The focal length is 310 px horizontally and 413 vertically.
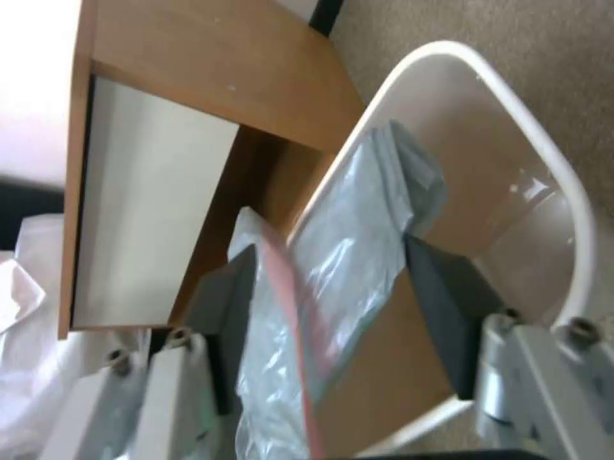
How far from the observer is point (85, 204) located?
0.367 metres

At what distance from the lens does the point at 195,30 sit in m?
0.406

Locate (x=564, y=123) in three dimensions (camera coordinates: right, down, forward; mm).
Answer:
(298, -94, 360)

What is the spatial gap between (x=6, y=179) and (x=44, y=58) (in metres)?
0.255

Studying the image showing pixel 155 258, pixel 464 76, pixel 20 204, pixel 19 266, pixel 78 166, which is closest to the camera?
pixel 464 76

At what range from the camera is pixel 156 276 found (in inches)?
19.46

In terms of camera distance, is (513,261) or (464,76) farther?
(513,261)

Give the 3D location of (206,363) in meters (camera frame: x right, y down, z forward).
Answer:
(-0.027, 0.027, 0.083)

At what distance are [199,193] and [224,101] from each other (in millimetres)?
107

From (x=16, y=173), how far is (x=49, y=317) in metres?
0.284

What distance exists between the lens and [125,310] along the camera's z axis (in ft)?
1.711

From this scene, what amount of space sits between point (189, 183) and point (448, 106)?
1.038ft

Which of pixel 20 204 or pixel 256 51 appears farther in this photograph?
pixel 20 204

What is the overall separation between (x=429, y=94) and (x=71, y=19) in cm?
63.5

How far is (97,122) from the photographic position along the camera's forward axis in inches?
12.41

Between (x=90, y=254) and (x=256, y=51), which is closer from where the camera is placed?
(x=90, y=254)

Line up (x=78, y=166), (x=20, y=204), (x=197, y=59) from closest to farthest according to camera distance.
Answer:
(x=78, y=166) → (x=197, y=59) → (x=20, y=204)

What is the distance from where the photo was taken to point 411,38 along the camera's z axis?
0.540 m

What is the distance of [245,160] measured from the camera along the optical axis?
2.631 feet

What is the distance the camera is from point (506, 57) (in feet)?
1.361

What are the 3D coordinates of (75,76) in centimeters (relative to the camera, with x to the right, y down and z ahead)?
(-20.5, -10.2, 27.2)

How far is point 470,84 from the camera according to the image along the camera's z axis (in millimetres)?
193
